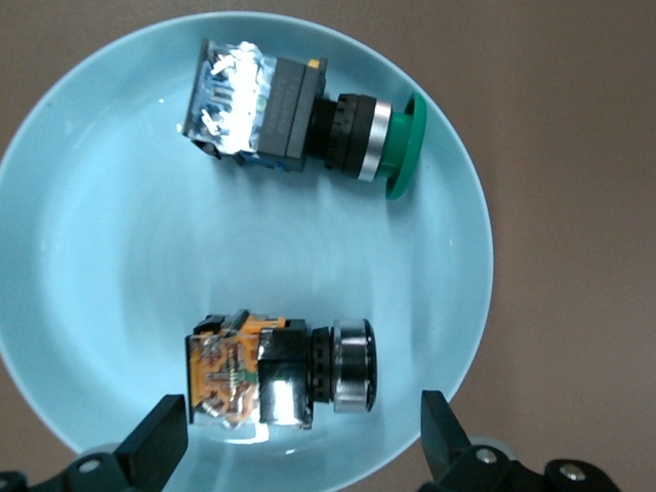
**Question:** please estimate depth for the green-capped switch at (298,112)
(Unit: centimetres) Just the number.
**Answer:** 13.1

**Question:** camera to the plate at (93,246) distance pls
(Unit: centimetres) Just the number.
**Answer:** 15.6

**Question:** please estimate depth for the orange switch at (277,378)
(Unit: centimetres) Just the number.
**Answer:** 13.9

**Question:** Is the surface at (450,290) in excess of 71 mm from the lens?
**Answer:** yes

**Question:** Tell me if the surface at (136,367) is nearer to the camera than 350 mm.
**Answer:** yes

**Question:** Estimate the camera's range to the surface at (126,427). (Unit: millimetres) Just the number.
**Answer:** 157

